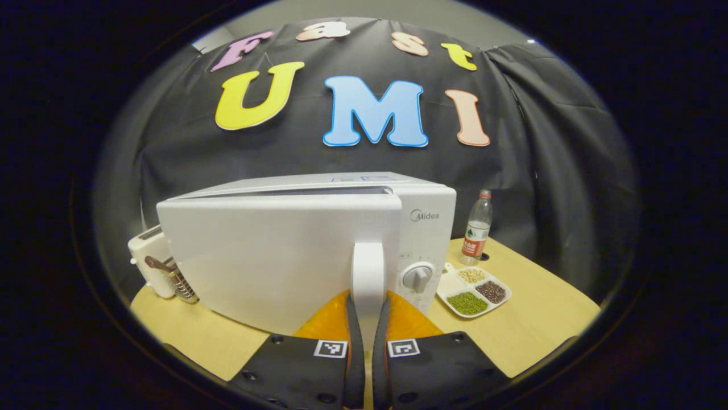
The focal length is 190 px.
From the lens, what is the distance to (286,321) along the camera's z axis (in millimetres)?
173

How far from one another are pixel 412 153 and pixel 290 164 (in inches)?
15.63

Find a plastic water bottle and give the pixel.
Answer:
(476, 228)

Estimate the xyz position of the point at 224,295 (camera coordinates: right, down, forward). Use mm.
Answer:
(-190, 136, 164)

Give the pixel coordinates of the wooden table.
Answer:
(540, 318)

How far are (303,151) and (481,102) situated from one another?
0.82 m

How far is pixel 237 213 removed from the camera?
0.450 feet

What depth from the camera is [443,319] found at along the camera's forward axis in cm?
25.9

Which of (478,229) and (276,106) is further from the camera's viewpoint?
(276,106)

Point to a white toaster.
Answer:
[156, 281]

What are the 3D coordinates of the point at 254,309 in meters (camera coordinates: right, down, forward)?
(-0.145, 0.152, 0.172)

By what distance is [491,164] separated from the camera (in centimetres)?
60.6

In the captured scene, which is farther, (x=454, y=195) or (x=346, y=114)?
(x=346, y=114)

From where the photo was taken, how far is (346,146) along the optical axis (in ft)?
1.77

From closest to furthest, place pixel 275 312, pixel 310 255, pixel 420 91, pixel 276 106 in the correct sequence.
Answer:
pixel 310 255
pixel 275 312
pixel 276 106
pixel 420 91

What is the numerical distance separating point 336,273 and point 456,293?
0.32 m

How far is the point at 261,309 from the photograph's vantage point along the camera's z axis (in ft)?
0.56

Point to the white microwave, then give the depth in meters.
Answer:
[284,250], 0.146 meters

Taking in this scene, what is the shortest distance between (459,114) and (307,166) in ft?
2.06

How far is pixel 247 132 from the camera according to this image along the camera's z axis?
46.7cm

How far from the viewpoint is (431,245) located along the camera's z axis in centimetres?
19.8
